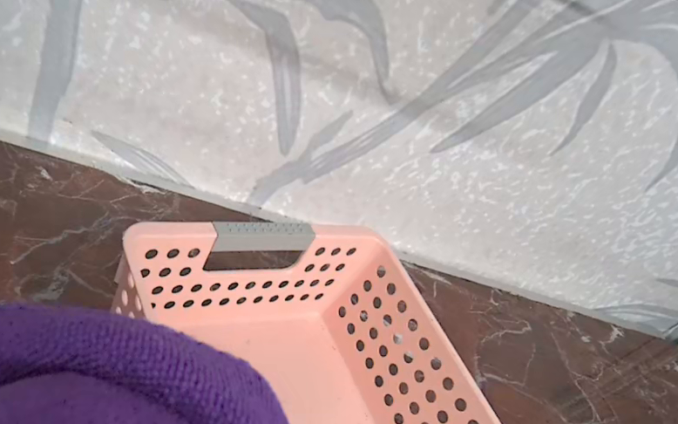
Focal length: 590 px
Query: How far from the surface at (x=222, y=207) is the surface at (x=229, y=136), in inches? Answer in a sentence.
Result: Measured point to point, the surface at (x=229, y=136) and the surface at (x=222, y=207) are 2 in apart.
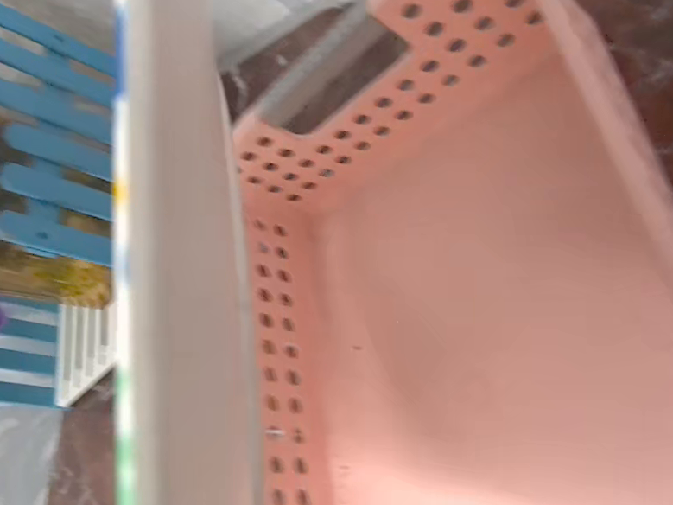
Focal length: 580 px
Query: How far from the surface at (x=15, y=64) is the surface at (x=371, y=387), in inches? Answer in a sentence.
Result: Measured point to point, the surface at (x=371, y=387) and the surface at (x=15, y=64) are 14 in apart.
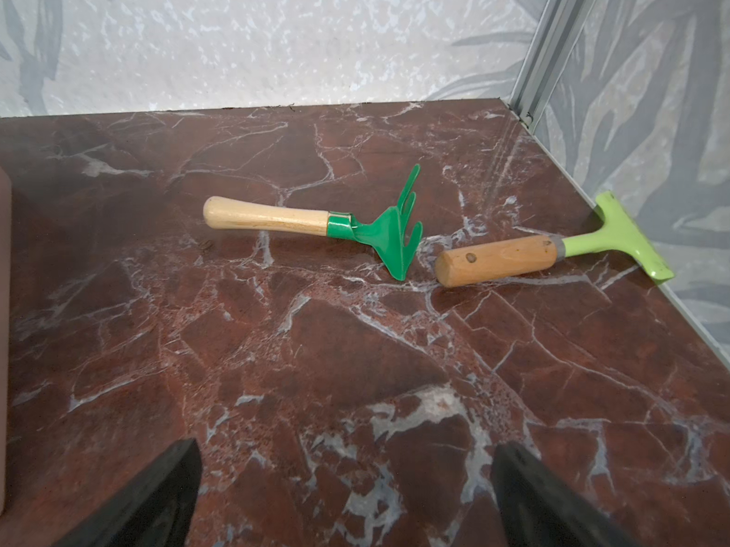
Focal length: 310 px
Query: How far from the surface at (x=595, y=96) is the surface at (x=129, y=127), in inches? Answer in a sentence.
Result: Measured point to point, the surface at (x=129, y=127) and the surface at (x=595, y=96) are 20 in apart.
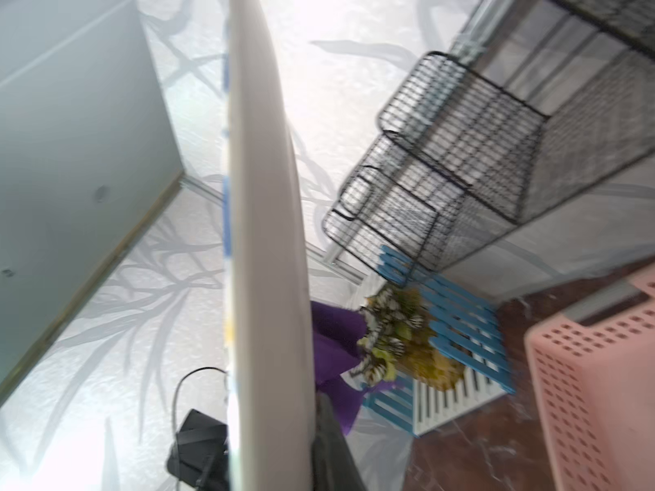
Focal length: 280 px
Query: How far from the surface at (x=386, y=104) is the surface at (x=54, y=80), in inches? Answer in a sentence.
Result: Measured point to point, the surface at (x=54, y=80) and the surface at (x=386, y=104) are 70 in apart.
